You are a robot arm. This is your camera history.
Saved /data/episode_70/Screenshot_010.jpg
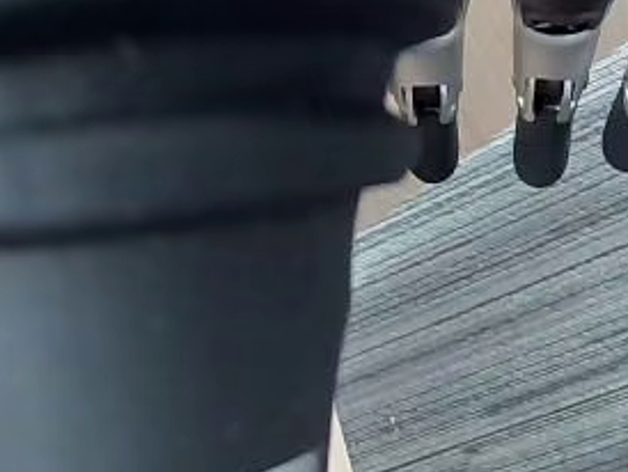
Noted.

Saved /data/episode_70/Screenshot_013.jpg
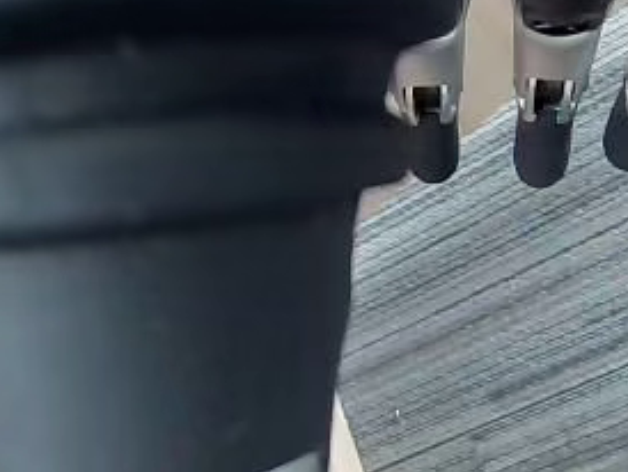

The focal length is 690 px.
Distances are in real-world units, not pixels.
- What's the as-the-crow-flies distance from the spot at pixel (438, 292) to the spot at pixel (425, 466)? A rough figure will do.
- Roughly 169 mm in a straight line.
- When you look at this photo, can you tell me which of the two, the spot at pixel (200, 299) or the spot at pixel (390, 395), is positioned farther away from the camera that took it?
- I'd go with the spot at pixel (390, 395).
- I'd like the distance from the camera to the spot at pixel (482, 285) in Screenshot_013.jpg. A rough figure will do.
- 631 mm.
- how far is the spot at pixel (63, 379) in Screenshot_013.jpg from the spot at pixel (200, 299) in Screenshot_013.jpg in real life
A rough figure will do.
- 13 mm
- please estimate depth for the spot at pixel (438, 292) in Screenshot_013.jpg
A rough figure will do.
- Roughly 653 mm from the viewpoint.
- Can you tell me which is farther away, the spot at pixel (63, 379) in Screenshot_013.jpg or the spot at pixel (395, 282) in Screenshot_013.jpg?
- It's the spot at pixel (395, 282) in Screenshot_013.jpg.
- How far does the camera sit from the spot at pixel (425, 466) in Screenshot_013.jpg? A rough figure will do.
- Roughly 622 mm.
